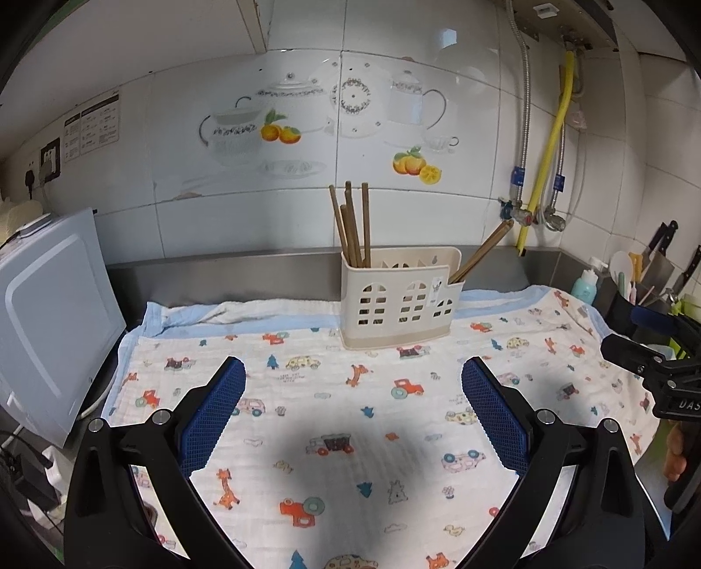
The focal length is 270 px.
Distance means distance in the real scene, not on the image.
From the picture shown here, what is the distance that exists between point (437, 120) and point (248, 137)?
33.4cm

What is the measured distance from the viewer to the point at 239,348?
39.4cm

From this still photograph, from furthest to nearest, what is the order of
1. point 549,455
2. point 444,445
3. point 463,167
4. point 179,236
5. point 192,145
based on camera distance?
point 463,167
point 179,236
point 192,145
point 444,445
point 549,455

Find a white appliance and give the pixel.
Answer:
(47, 324)

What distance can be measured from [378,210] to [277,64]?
1.058ft

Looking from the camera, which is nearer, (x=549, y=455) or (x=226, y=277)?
(x=549, y=455)

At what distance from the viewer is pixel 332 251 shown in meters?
0.475

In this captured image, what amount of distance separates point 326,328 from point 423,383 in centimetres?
18.9

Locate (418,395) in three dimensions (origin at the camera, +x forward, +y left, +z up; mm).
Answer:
(337, -89, -152)

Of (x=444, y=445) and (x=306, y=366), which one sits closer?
(x=444, y=445)

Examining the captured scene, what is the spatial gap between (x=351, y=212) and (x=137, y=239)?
419mm

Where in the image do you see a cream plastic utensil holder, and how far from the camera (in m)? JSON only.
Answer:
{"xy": [398, 297], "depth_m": 0.380}

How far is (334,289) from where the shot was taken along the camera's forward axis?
0.500m

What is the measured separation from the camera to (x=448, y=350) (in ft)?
1.374

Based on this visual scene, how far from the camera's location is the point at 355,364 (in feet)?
1.267

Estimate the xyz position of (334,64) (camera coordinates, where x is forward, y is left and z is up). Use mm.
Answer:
(335, 30, 358)

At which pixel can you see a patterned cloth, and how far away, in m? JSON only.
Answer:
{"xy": [351, 416], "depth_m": 0.304}

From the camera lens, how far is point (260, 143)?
1.238 feet

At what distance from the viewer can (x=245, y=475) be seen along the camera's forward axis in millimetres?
216

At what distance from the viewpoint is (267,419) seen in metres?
0.289
